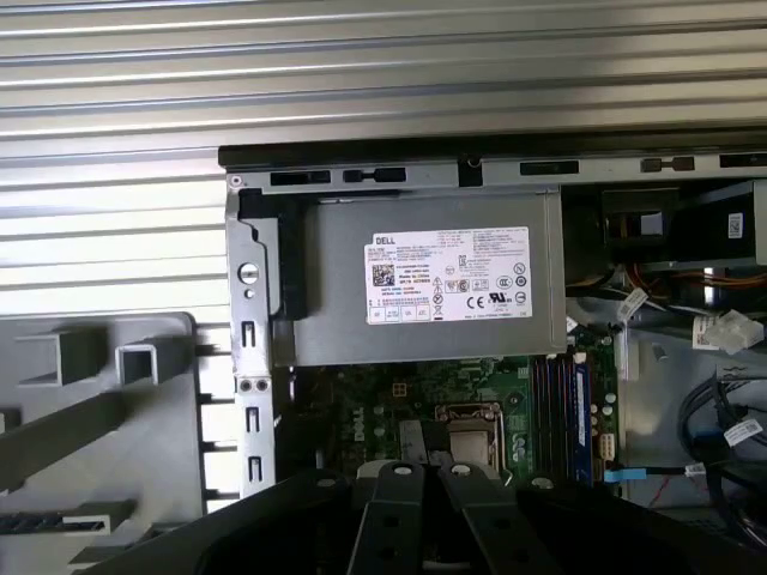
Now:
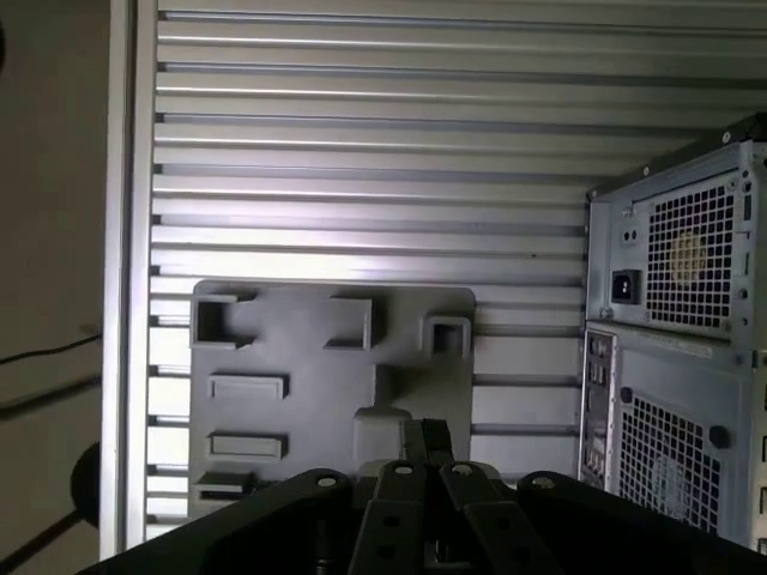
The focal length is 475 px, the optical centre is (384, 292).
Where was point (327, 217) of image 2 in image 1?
[45, 254]
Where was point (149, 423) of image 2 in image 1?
out of view
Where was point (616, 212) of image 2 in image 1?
hidden
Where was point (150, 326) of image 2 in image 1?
out of view
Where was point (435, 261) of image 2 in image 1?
[151, 288]
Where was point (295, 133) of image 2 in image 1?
[6, 176]
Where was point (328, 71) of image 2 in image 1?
[32, 112]
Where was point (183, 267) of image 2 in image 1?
out of view
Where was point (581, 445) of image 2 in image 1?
hidden
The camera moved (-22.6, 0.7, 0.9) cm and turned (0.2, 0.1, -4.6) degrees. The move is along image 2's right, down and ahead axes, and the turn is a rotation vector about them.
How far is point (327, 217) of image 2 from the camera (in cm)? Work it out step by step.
In image 1: (45, 254)
Lens distortion: small
Without the rotation = (45, 254) rotated by (-0.2, -0.1, 4.6) degrees = (48, 229)
Parallax in x = 48 - 327 = -279 px
Pixels from centre = 48 - 384 = -336 px
Depth = (focal length · move right - pixels from centre · move ahead) / parallax = (475 · (-22.6) - (-336) · 0.9) / (-279) = (-10735 - (-302.4)) / (-279) = -10432.6 / (-279) = 37.4 cm
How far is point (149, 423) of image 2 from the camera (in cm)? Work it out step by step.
In image 1: out of view, so can't triangulate
Depth ≈ 37.3 cm
